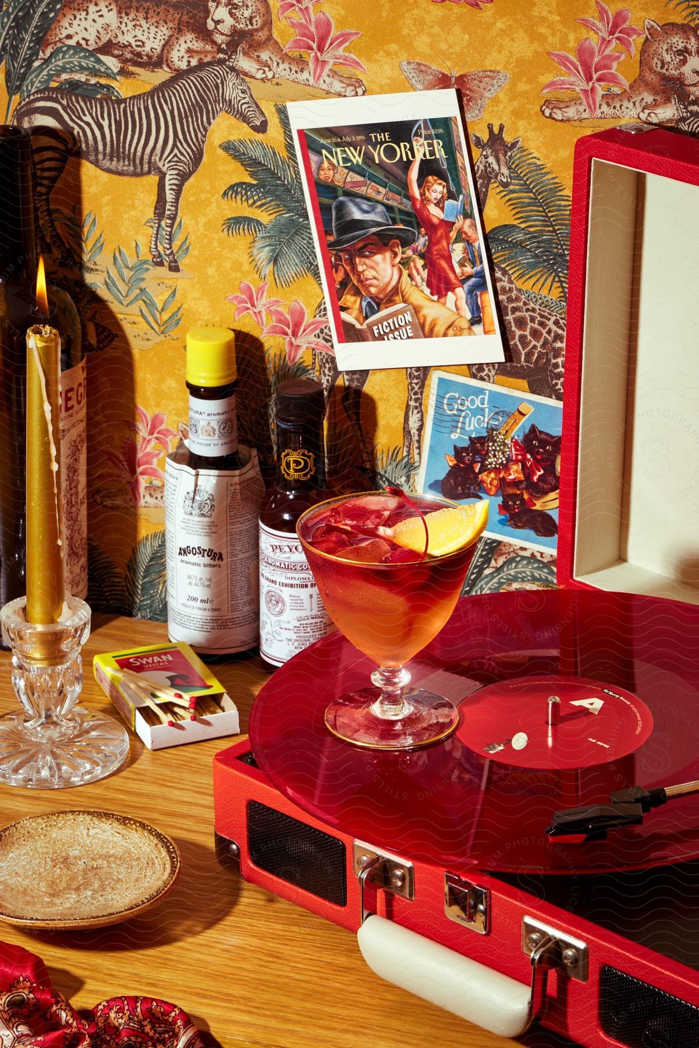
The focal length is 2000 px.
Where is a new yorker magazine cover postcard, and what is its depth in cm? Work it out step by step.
Pixel: (396, 230)
Endpoints: (361, 98), (432, 366)
Size in the image = √((432 - 361)² + (366 - 98)²) = 277 px
True size ≈ 15.2 cm
Depth = focal length · true size / size in the image = 2000 · 15.2 / 277 = 109.7 cm
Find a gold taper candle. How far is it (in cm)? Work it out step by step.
Pixel: (44, 477)
Endpoints: (42, 324), (44, 623)
Size in the image = √((44 - 42)² + (623 - 324)²) = 299 px
True size ≈ 14.4 cm
Depth = focal length · true size / size in the image = 2000 · 14.4 / 299 = 96.3 cm
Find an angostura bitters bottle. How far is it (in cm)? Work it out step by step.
Pixel: (212, 509)
Endpoints: (212, 330), (215, 651)
Size in the image = √((215 - 212)² + (651 - 330)²) = 321 px
True size ≈ 18.0 cm
Depth = focal length · true size / size in the image = 2000 · 18.0 / 321 = 112.1 cm
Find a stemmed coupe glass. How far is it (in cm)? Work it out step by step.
Pixel: (385, 612)
Endpoints: (370, 492), (401, 749)
Size in the image = √((401 - 370)² + (749 - 492)²) = 259 px
True size ≈ 12.0 cm
Depth = focal length · true size / size in the image = 2000 · 12.0 / 259 = 92.7 cm
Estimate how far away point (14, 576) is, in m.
1.135
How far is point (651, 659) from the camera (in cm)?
100.1
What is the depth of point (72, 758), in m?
1.038
